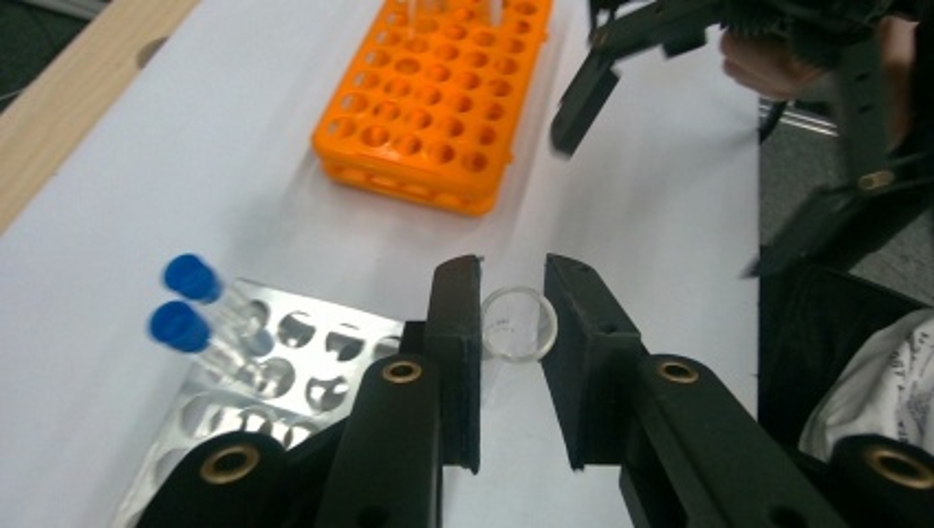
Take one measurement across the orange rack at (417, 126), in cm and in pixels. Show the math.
Physical size ~ 12.1 cm
Opposite edges: (351, 65), (518, 112)
Apparent size = sqrt((518 - 351)**2 + (112 - 65)**2) = 173 px
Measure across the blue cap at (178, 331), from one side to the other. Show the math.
Physical size ~ 1.5 cm
Opposite edges: (171, 346), (191, 307)
Apparent size = sqrt((191 - 171)**2 + (346 - 307)**2) = 44 px
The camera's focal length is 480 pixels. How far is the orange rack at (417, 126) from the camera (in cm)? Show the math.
Distance from the camera = focal length * physical size / apparent size = 480 * 12.1 / 173 = 33.6 cm
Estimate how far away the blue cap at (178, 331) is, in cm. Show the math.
Distance from the camera = focal length * physical size / apparent size = 480 * 1.5 / 44 = 16.4 cm
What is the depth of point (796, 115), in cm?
125.7
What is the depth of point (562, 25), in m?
0.43
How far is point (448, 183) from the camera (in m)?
0.30
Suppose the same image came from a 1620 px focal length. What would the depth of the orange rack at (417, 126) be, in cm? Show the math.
Distance from the camera = focal length * physical size / apparent size = 1620 * 12.1 / 173 = 113.3 cm
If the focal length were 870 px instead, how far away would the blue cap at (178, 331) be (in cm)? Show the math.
Distance from the camera = focal length * physical size / apparent size = 870 * 1.5 / 44 = 29.7 cm
